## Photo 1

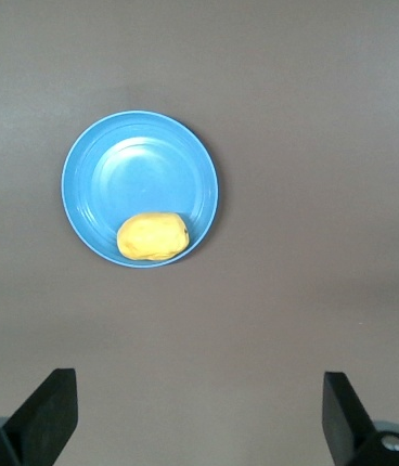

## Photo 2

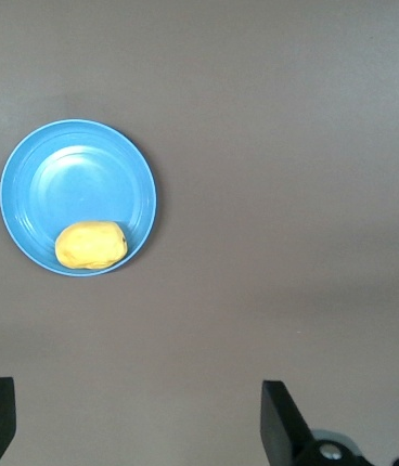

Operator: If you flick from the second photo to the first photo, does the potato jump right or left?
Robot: right
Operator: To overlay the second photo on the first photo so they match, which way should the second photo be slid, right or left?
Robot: right
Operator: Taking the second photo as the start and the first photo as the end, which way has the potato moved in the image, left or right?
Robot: right
